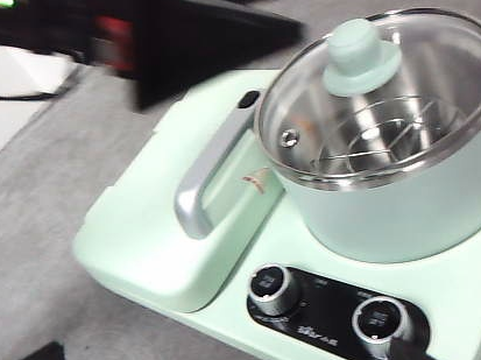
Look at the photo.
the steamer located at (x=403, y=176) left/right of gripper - Right.
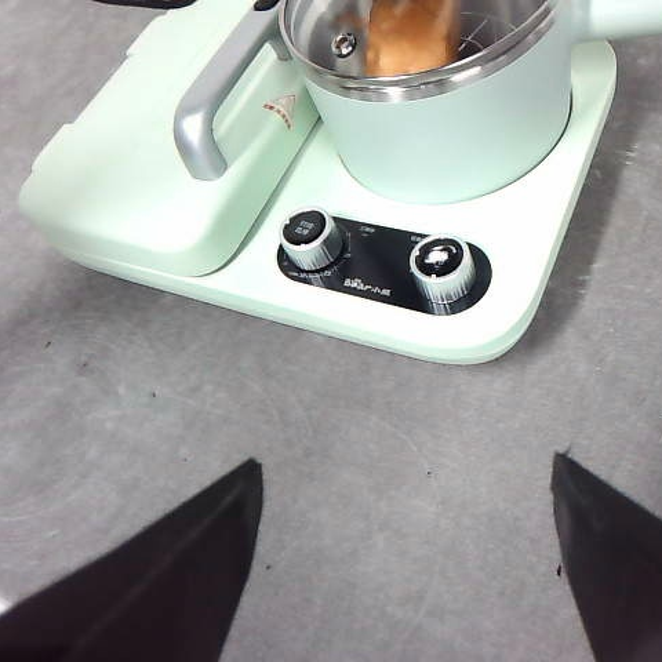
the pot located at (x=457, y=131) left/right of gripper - Right.
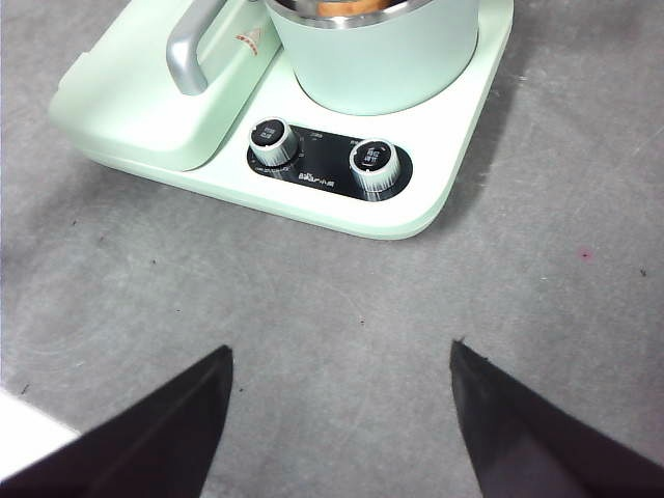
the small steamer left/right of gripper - Right.
